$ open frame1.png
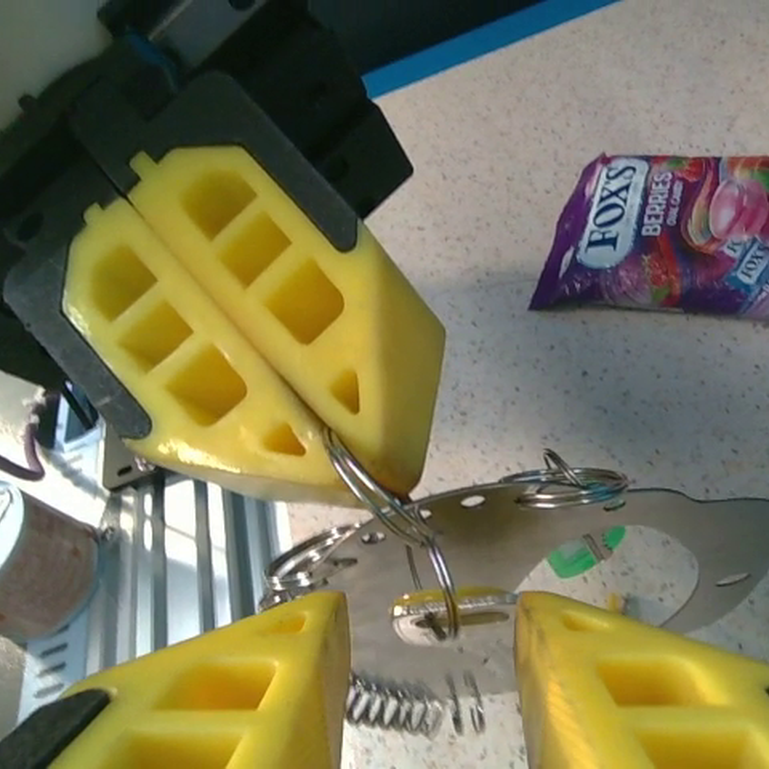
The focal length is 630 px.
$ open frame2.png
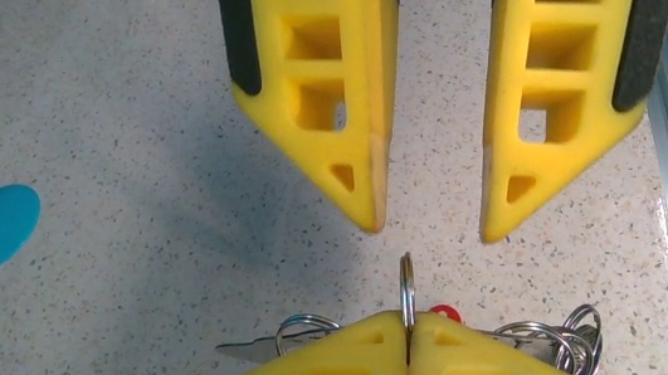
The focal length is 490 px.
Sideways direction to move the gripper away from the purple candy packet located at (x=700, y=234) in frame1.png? left
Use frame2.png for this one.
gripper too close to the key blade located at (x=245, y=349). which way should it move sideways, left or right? right
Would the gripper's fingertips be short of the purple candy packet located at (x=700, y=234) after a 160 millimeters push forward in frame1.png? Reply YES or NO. YES
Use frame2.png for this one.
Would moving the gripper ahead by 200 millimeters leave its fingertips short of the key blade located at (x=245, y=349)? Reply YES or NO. NO
